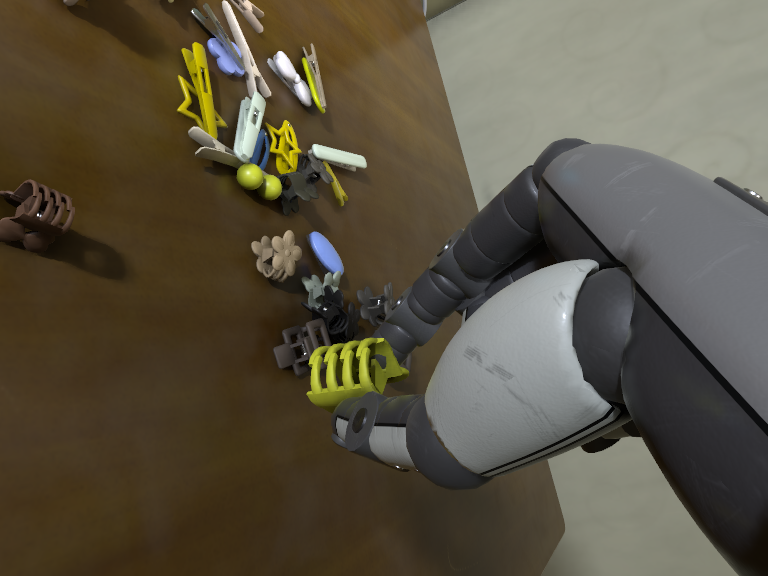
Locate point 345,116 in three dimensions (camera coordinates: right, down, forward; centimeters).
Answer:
(-2.9, -13.0, 44.0)

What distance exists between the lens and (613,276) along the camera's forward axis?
0.077 meters

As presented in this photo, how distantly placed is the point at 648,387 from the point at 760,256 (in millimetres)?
19

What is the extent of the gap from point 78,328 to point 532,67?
2.405 feet

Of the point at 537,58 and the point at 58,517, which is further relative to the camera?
the point at 537,58

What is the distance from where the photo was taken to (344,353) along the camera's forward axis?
0.149m

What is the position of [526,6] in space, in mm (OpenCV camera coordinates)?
(195, -386, 792)

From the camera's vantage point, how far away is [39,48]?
0.700 feet

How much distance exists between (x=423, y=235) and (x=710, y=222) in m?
0.445

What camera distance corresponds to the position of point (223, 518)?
0.225 metres

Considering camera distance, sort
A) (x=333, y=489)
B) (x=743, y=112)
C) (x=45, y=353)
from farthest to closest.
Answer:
(x=743, y=112) → (x=333, y=489) → (x=45, y=353)

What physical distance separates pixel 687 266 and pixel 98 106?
9.11 inches

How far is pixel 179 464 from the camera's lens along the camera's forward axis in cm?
21.4

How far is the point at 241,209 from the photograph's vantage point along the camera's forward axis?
0.292 meters

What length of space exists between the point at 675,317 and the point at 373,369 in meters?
0.100

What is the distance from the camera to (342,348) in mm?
157

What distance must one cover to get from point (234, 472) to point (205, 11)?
0.229 m

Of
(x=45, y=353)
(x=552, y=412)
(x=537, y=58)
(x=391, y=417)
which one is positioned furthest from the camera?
(x=537, y=58)

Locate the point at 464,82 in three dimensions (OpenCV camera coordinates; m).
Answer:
(0.115, -0.294, 0.828)

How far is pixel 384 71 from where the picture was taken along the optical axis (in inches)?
21.69

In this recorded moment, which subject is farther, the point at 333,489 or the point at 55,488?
the point at 333,489

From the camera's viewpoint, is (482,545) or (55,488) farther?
(482,545)

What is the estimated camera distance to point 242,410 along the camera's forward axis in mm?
251
